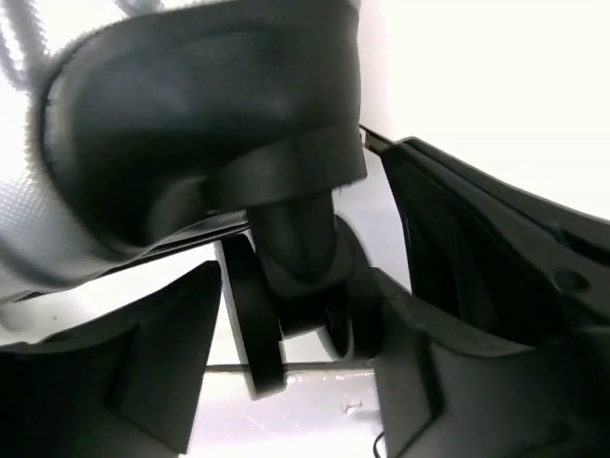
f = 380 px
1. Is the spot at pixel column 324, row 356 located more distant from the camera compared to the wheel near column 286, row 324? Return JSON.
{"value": true}
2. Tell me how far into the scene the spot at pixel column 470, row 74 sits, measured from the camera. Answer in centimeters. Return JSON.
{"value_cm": 30.5}
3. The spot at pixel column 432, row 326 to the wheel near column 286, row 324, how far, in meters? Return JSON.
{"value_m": 0.050}
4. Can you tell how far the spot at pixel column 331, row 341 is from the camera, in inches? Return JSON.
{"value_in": 4.9}
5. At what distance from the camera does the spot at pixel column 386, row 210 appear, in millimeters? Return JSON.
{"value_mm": 318}
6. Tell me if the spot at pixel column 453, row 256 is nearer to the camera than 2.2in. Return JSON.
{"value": false}
